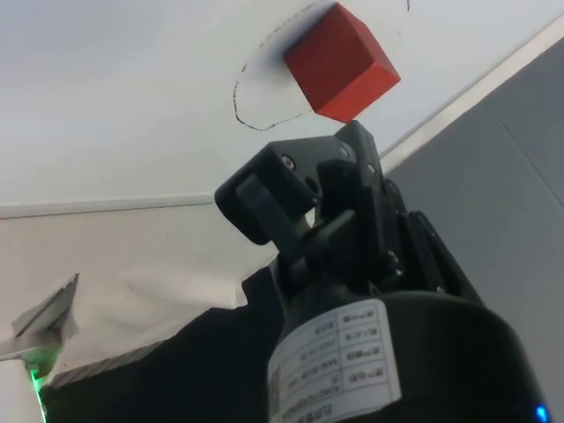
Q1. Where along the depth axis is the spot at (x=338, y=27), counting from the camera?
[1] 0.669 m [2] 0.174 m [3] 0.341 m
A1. [3] 0.341 m

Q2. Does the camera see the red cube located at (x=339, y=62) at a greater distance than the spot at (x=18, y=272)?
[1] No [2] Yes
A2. [1] No

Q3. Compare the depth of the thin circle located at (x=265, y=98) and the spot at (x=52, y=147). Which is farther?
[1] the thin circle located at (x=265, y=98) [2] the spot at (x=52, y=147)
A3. [1] the thin circle located at (x=265, y=98)

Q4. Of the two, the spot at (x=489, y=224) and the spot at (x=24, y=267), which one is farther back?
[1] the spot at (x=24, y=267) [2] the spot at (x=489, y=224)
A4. [2] the spot at (x=489, y=224)

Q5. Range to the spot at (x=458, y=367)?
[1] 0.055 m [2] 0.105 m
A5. [2] 0.105 m

